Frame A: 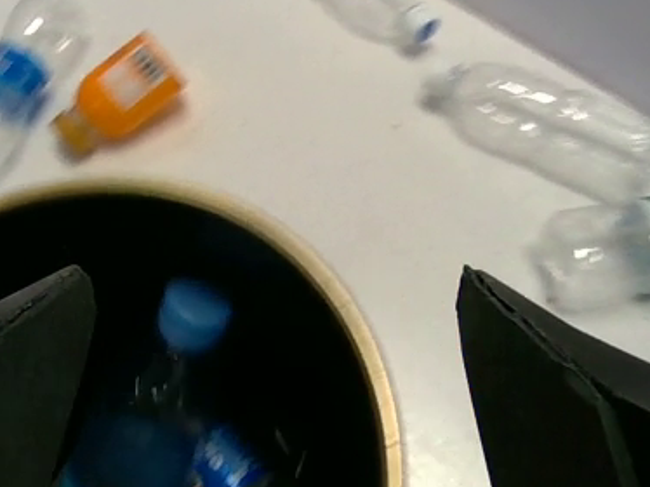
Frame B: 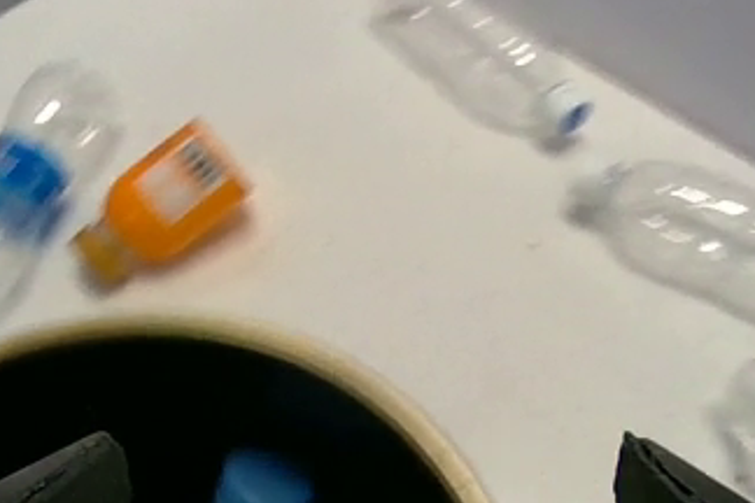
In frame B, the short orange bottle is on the left.
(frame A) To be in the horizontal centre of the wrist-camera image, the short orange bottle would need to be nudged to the right.
